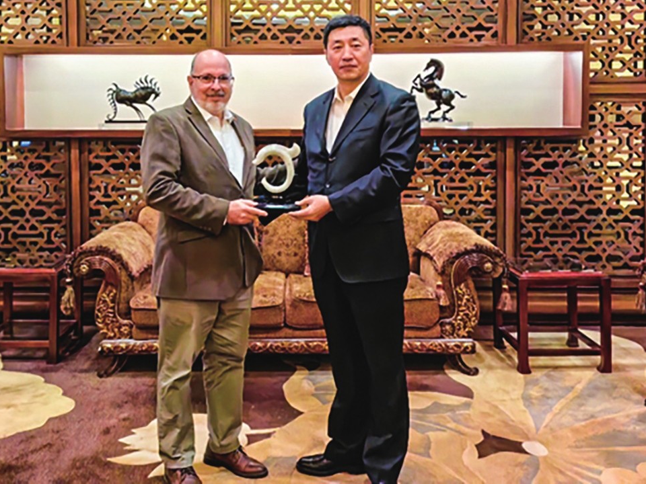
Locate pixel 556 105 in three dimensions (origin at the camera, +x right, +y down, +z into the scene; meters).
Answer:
(1.65, -0.96, 4.33)

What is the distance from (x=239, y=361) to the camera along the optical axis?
7.28ft

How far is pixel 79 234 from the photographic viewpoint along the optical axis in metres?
4.23

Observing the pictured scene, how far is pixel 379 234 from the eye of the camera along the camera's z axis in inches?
77.5

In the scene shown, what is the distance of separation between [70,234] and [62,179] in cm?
40

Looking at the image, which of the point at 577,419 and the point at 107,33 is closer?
the point at 577,419

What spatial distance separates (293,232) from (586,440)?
2.09m

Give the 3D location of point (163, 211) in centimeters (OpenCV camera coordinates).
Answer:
(-53, -10, 198)

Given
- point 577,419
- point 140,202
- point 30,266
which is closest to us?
point 577,419

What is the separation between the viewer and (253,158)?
2217mm

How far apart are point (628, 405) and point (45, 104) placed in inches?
159

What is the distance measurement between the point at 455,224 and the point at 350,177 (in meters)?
2.00

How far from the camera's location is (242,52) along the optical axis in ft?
13.6

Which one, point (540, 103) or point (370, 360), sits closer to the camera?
point (370, 360)

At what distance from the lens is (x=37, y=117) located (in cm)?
418

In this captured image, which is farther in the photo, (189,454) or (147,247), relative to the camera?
(147,247)

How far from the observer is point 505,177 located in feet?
14.1

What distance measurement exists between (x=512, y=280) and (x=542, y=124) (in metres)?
1.36

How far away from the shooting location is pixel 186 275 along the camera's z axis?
2.02 metres

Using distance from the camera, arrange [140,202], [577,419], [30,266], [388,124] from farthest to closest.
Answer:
[140,202]
[30,266]
[577,419]
[388,124]

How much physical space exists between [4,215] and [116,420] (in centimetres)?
232

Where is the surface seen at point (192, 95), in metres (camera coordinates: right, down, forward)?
(-0.45, -0.51, 2.06)

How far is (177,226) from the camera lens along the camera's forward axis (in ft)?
6.71
